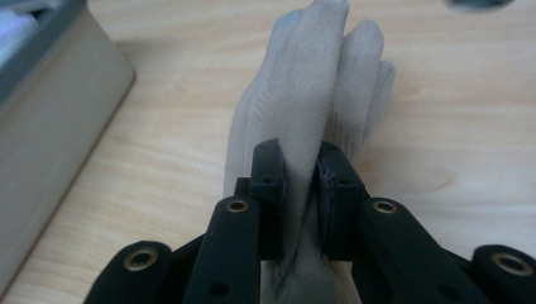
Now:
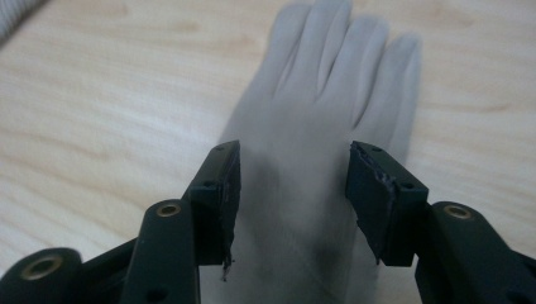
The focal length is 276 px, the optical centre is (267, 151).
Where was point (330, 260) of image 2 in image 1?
moved
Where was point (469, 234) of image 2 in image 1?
on the gripper
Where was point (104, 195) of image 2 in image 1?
out of view
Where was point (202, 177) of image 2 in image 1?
on the gripper
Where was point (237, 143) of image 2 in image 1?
on the gripper
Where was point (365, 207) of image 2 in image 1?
on the gripper
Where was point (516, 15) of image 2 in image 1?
out of view
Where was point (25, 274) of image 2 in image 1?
on the gripper
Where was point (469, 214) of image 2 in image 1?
on the gripper
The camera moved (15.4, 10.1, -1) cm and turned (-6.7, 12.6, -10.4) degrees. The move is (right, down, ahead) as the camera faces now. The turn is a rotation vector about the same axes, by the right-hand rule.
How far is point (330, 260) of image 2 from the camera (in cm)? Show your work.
Same point in image 1: it moved, so can't triangulate
Depth by eye ~ 8.7 cm
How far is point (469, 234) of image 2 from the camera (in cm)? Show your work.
Same point in image 1: it moves with the camera, so can't triangulate
Depth by eye ~ 5.7 cm
